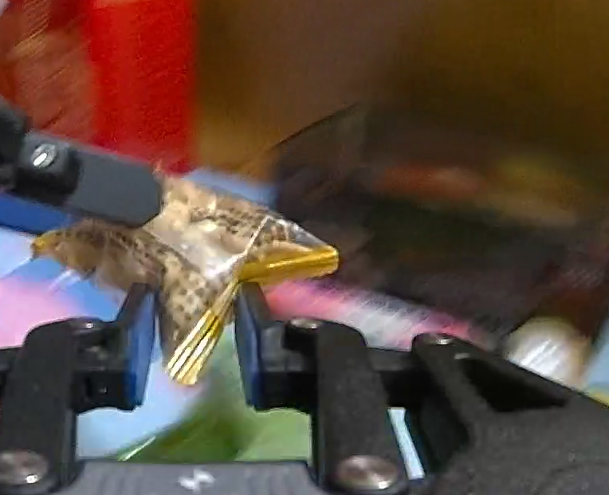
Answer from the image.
Seen from the camera, point (x=227, y=23) lies at a depth of 45.9 centimetres.
The camera sees point (x=164, y=83) at a depth of 43.9 centimetres.
The Euclidean distance from point (x=47, y=429) to point (x=171, y=69) measures 41.4 centimetres.
From the viewpoint, point (x=239, y=75) is farther than point (x=463, y=362) by approximately 38.6 centimetres.
Measured from the camera, the farther of point (x=130, y=333) and point (x=47, y=429) is point (x=130, y=333).
The distance from the camera to point (x=171, y=69) is 44.0 centimetres.
